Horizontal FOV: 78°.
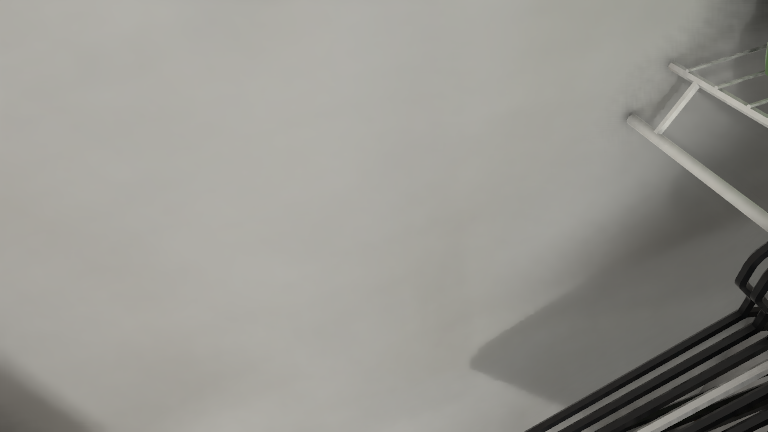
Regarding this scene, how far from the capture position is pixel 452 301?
1.517ft

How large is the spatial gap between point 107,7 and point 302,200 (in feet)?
0.51

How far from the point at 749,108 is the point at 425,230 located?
22.5cm

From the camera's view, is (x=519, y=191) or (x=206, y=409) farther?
(x=206, y=409)

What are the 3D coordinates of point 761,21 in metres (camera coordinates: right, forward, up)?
(0.272, 0.344, 0.140)

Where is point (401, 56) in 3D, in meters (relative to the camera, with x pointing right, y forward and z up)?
(0.010, 0.281, 0.094)

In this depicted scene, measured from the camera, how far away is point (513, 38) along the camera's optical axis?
0.968 ft

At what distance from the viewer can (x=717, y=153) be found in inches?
16.96

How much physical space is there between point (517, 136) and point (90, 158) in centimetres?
27.5

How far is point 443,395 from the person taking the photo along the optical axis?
1.934 feet

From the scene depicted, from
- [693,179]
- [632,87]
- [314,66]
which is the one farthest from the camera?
[693,179]

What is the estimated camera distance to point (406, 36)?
27.4 centimetres

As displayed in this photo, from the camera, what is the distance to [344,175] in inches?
12.84

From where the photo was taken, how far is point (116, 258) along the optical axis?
0.32 meters

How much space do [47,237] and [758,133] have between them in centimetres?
56.5

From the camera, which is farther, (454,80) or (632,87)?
(632,87)

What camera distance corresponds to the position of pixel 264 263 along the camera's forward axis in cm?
35.8

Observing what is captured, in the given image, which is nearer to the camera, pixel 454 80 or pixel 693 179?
pixel 454 80

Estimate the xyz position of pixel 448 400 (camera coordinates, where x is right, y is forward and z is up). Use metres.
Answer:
(0.081, 0.603, -0.233)

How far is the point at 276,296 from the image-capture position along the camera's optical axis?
385 mm

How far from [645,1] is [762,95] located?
177 mm

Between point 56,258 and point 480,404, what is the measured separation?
52.6 cm

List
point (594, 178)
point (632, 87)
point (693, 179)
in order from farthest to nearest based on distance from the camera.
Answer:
point (693, 179) > point (594, 178) > point (632, 87)
